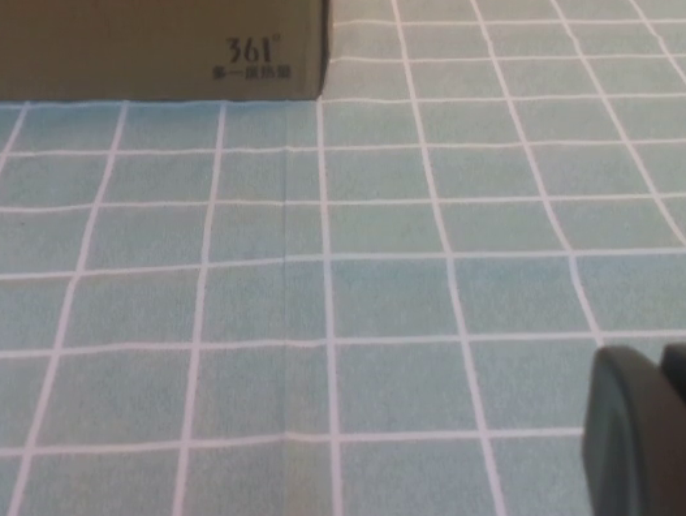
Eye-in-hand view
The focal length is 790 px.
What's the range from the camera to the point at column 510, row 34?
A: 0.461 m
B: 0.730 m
A: 0.461 m
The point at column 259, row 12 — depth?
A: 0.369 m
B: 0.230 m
A: 0.369 m
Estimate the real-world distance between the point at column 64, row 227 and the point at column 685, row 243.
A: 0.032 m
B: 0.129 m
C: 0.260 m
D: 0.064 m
C: 0.260 m
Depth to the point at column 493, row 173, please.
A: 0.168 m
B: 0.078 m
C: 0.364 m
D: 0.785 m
C: 0.364 m
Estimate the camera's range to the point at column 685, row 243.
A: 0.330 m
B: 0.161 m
A: 0.330 m
